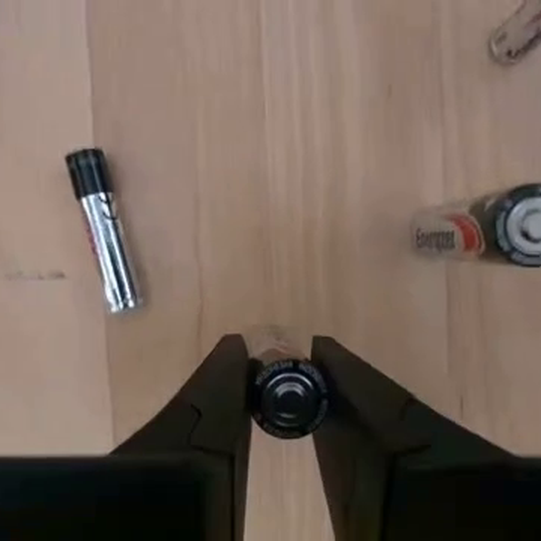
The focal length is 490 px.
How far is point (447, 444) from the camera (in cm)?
6.1
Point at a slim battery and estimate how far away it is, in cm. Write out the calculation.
Location: (86, 164)
Edge pixels: (83, 151), (126, 311)
Size in pixels = √((126 - 83)² + (311 - 151)²) = 166 px
Physical size ≈ 4.3 cm
Depth = focal length · physical size / size in pixels = 490 · 4.3 / 166 = 12.7 cm
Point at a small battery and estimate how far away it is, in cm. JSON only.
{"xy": [514, 42], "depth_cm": 12.0}
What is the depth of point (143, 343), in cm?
13.3
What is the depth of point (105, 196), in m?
0.13
